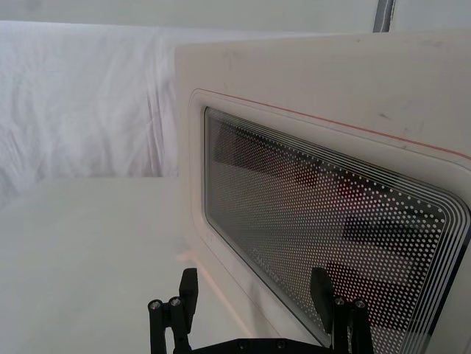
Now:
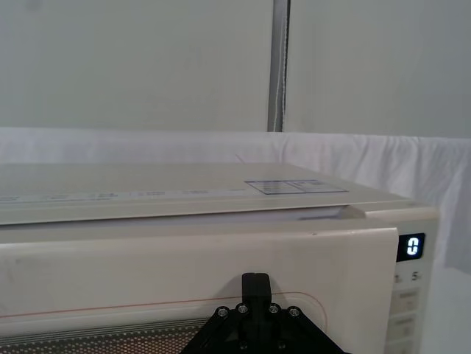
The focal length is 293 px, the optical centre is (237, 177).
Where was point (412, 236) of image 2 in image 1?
out of view
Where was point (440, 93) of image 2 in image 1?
out of view
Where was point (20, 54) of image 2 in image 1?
out of view
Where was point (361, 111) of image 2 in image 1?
out of view
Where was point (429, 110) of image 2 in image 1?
out of view
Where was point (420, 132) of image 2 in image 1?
out of view
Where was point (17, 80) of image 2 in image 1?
out of view
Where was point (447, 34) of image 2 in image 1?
out of view
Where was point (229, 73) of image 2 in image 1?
out of view
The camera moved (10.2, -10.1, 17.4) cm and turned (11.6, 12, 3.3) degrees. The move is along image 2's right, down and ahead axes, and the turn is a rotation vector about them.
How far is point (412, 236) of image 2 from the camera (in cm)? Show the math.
Match in image 1: out of view, so can't triangulate
Depth ~ 25.1 cm
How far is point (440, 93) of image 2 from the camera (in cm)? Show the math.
Match in image 1: out of view, so can't triangulate
Depth ~ 90.8 cm
